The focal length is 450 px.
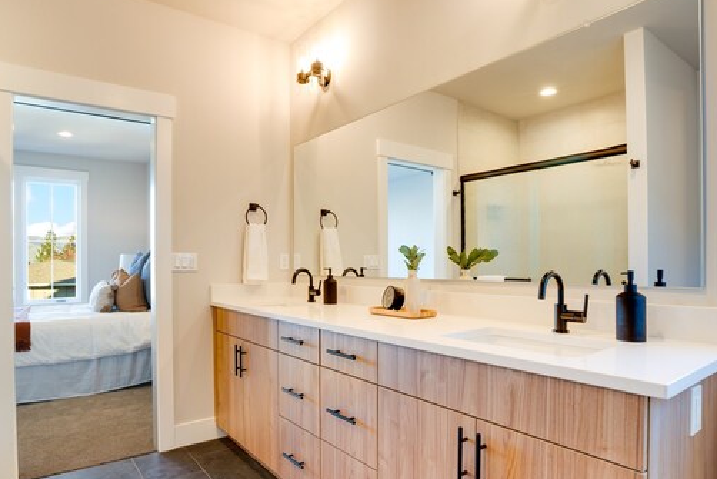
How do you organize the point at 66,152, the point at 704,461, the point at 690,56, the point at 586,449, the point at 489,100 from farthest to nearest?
the point at 66,152, the point at 489,100, the point at 690,56, the point at 704,461, the point at 586,449

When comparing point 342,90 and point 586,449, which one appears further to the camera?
point 342,90

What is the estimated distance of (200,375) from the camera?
268 centimetres

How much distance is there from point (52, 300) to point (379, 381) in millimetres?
5405

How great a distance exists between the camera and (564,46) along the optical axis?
1709mm

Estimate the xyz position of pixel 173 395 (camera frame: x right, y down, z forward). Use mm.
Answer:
(-1106, 929, 2562)

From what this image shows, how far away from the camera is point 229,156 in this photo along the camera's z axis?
2.87 metres

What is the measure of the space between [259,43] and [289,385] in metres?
2.27

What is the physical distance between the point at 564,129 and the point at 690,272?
0.63m

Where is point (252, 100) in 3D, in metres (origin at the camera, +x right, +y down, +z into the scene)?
(-0.71, -0.92, 3.00)

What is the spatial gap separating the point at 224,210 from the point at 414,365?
1.86 meters

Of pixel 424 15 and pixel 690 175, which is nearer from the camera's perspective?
pixel 690 175

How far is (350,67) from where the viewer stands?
8.76 feet

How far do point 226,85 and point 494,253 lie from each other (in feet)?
6.63

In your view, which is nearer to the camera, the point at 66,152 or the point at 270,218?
the point at 270,218

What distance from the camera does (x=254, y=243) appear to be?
286 cm

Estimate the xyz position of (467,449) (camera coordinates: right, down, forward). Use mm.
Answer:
(300, 583, 1236)

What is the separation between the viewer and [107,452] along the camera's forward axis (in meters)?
2.46

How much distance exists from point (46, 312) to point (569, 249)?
449 cm

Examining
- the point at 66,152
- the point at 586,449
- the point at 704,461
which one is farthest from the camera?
the point at 66,152

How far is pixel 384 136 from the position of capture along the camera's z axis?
2429 mm

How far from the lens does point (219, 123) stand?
9.34 feet

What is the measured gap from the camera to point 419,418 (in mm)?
1375
